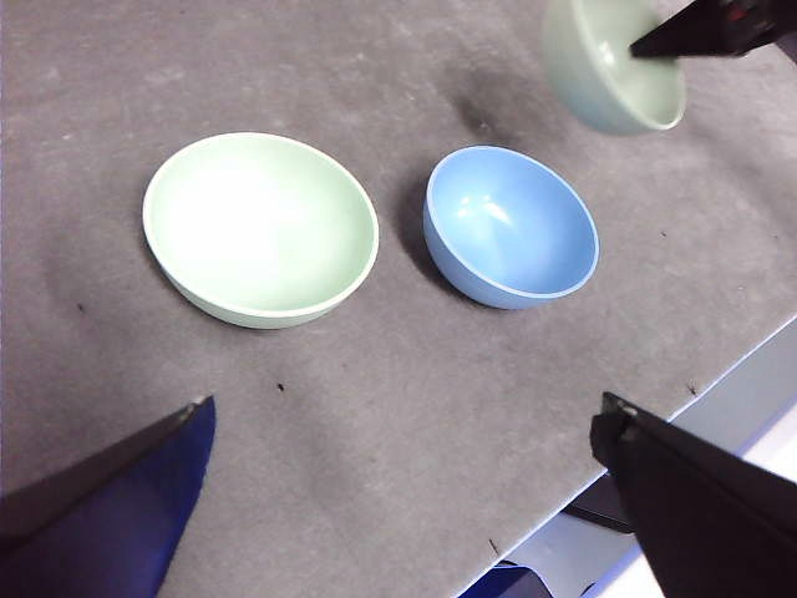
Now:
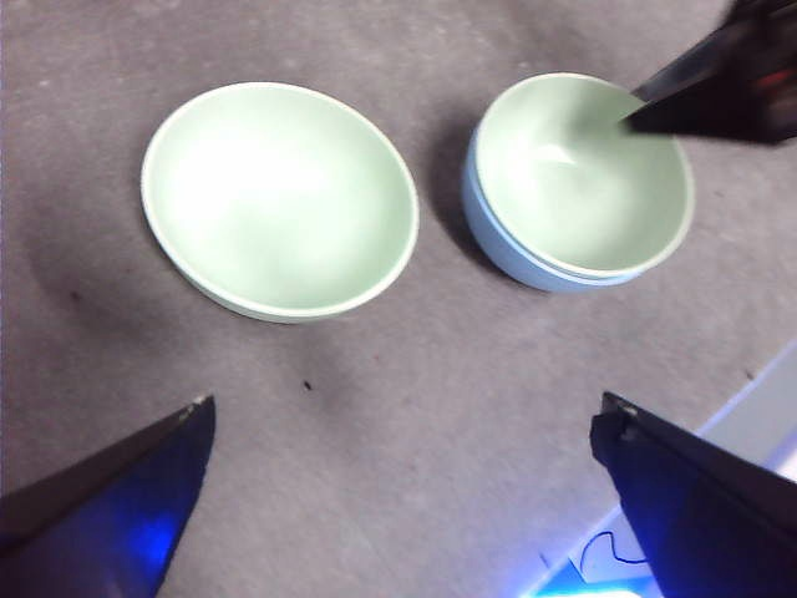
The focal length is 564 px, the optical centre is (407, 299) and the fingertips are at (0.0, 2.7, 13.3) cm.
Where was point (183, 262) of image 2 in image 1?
[176, 275]
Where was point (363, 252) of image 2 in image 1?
[333, 268]
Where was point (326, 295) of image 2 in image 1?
[301, 300]
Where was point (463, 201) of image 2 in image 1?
[425, 233]
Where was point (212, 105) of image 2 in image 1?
[206, 150]
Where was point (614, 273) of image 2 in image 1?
[552, 295]
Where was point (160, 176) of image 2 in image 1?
[158, 206]
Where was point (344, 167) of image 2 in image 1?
[319, 203]
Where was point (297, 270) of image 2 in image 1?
[275, 283]
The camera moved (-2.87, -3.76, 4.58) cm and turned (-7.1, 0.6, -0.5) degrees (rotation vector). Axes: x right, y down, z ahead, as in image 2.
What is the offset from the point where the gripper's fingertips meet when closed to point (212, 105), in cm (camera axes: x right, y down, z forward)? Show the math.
In image 1: (206, 150)
Lens distortion: small
Without the rotation = (206, 150) rotated by (7.1, -0.6, 0.5) degrees = (192, 70)
Parallax in y = 70 - 105 = -35 px
Pixels from centre = 70 - 299 = -229 px
Depth = (focal length * move down - pixels from centre * move ahead) / parallax = (564 * (-3.76) - (-229) * 4.58) / (-35) = (-2120.64 - (-1048.82)) / (-35) = -1071.82 / (-35) = 30.6 cm
Right of the camera = (x - centre x) * depth / focal length = (212 - 407) * 30.6 / 564 = -10.6 cm
Down from the camera = (y - centre y) * depth / focal length = (105 - 299) * 30.6 / 564 = -10.5 cm
From the fingertips = (right, down, depth) - fingertips = (-10.6, -10.5, 30.6) - (0.0, 2.7, 13.3) = (-10.6, -13.2, 17.3) cm
Is that point where the fingertips would close? no
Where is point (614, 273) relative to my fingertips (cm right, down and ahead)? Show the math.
In image 1: (552, 295)
Lens distortion: small
Without the rotation = (552, 295) rotated by (7.1, -0.6, 0.5) degrees = (547, 226)
Parallax in x = 547 - 614 = -67 px
Pixels from centre = 547 - 407 = 140 px
Depth = (focal length * move right - pixels from centre * move ahead) / parallax = (564 * (-2.87) - 140 * 4.58) / (-67) = (-1618.68 - 641.2) / (-67) = -2259.88 / (-67) = 33.7 cm
Right of the camera = (x - centre x) * depth / focal length = (614 - 407) * 33.7 / 564 = 12.4 cm
Down from the camera = (y - centre y) * depth / focal length = (273 - 299) * 33.7 / 564 = -1.6 cm
From the fingertips = (right, down, depth) - fingertips = (12.4, -1.6, 33.7) - (0.0, 2.7, 13.3) = (12.4, -4.3, 20.4) cm
Is that point where the fingertips would close? no
